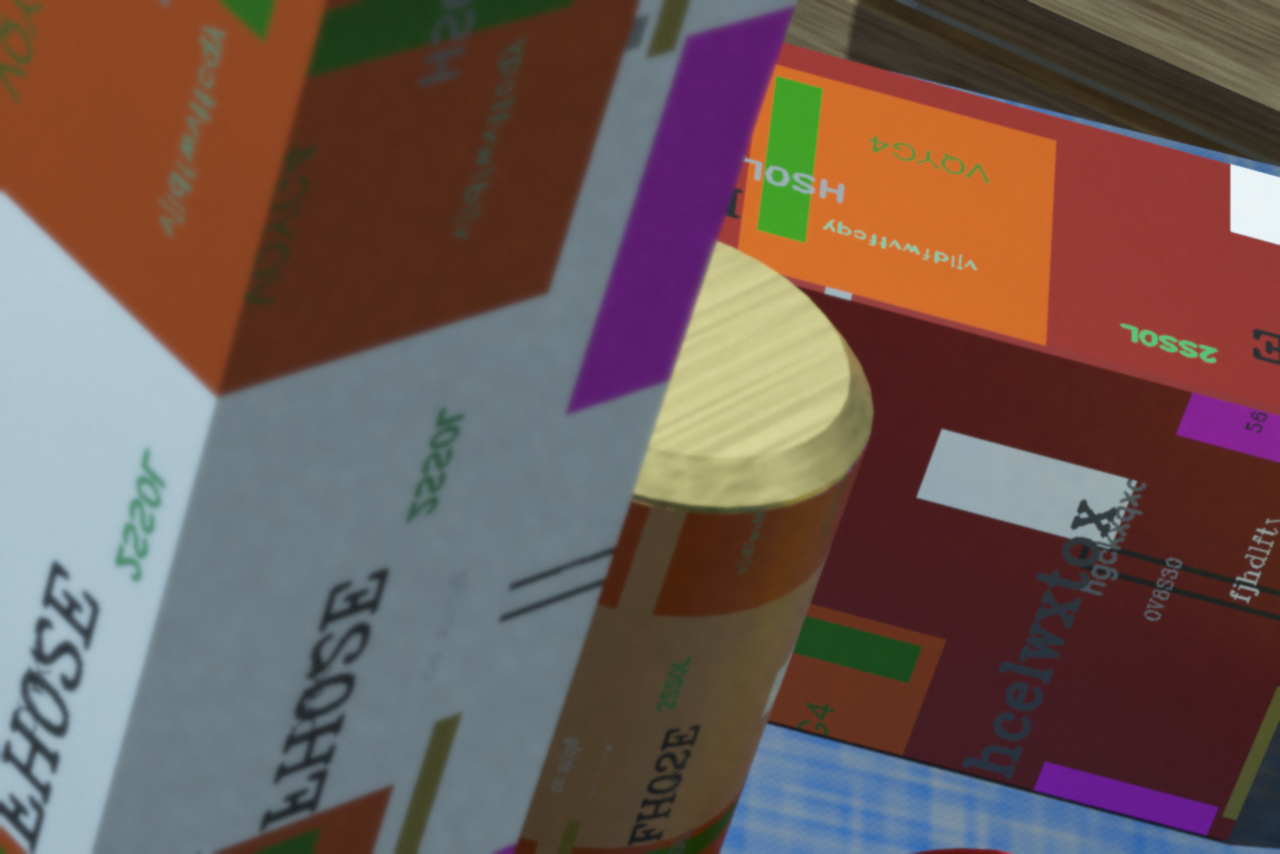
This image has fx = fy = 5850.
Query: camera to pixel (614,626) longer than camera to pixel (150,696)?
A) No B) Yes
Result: B
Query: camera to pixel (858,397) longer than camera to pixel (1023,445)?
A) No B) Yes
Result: A
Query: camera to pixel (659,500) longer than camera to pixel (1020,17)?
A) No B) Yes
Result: A
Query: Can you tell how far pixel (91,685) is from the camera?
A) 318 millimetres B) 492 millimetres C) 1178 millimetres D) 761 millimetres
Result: B
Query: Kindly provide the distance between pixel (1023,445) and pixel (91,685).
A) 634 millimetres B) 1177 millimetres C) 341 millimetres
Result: C
